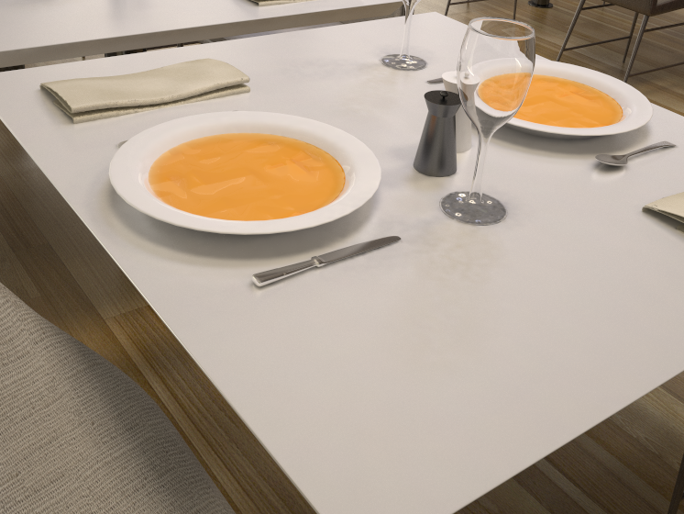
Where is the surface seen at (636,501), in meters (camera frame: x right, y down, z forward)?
(0.58, 0.48, 1.60)

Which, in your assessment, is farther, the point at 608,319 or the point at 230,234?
the point at 230,234

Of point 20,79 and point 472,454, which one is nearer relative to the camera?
point 472,454

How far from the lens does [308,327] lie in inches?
30.7

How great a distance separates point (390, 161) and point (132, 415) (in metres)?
0.45

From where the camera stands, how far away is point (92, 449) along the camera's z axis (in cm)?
98

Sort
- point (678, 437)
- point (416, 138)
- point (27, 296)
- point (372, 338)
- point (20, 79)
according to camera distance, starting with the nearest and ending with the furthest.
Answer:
point (372, 338) < point (416, 138) < point (20, 79) < point (678, 437) < point (27, 296)

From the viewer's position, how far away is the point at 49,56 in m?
1.41

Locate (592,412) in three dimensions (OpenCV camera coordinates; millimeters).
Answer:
(216, 134, 701)

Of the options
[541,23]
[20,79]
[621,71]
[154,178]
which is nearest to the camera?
[154,178]

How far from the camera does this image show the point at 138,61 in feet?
4.39

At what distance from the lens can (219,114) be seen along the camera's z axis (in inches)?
43.3

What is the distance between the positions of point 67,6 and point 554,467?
1325 millimetres

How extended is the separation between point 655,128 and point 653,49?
3202 mm

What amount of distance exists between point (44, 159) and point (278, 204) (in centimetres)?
32

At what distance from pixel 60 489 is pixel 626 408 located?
51.0 inches

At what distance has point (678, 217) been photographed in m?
0.97

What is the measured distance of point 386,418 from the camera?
684 millimetres

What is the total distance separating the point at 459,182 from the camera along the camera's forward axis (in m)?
1.05

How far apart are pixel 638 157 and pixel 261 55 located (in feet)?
2.16

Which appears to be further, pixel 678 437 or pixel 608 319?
pixel 678 437

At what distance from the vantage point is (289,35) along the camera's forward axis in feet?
4.95

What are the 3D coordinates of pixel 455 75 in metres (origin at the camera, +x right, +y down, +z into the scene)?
(0.16, -0.25, 1.10)
